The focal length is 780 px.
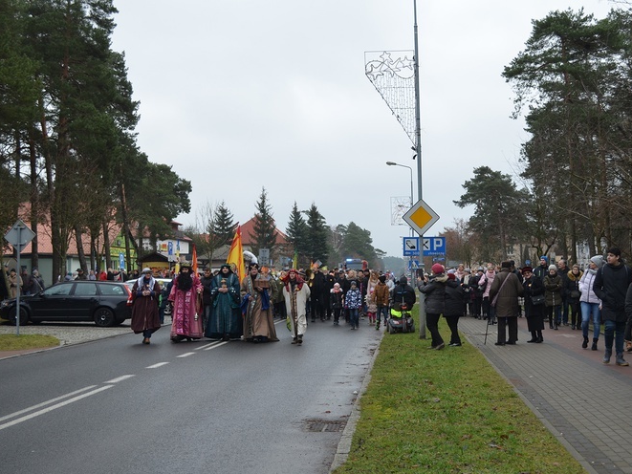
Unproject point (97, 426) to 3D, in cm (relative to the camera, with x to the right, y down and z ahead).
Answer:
(-225, 195, 803)

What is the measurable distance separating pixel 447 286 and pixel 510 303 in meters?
1.72

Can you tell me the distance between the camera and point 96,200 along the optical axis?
36.0 m

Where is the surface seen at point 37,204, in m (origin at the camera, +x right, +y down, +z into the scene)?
(-11.81, -1.40, 33.22)

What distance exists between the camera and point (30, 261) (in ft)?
203

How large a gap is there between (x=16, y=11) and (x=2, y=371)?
21693 millimetres

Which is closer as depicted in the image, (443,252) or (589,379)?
(589,379)

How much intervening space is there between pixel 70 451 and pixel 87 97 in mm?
31331

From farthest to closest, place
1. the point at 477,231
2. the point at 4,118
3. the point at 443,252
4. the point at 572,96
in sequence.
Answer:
the point at 477,231 > the point at 572,96 > the point at 443,252 > the point at 4,118

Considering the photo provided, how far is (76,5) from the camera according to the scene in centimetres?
3627

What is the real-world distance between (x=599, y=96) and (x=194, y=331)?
49.3 ft

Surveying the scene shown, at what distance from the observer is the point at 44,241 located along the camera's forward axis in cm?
7454

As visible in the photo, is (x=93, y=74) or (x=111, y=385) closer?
(x=111, y=385)

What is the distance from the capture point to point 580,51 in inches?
1395

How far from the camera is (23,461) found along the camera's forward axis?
6.58m

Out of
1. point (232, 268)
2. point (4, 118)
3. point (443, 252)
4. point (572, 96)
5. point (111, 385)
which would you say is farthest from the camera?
point (572, 96)

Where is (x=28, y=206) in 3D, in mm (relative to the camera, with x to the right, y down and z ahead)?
(-13094, -1370, 35615)

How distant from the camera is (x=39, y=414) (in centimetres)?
877

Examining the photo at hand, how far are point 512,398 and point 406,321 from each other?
11.0m

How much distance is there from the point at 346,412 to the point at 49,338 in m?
11.9

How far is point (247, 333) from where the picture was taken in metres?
18.2

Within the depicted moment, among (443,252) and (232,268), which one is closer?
(232,268)

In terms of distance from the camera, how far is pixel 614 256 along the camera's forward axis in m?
12.1
